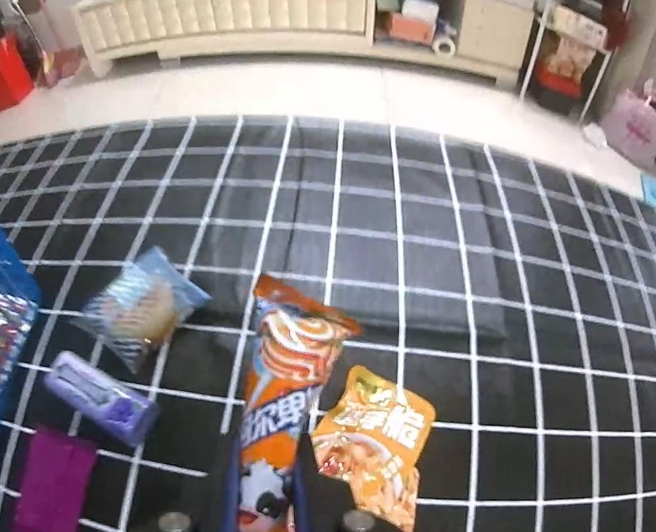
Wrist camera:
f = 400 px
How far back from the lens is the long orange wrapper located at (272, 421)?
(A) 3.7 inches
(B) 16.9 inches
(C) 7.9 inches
(A)

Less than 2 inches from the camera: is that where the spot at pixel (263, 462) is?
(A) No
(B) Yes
(A)

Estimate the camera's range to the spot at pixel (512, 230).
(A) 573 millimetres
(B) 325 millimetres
(B)

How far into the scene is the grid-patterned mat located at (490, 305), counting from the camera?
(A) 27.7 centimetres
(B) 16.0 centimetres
(A)

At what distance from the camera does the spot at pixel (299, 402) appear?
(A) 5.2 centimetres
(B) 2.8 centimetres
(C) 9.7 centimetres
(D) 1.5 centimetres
(C)

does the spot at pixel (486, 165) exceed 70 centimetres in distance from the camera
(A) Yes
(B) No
(B)

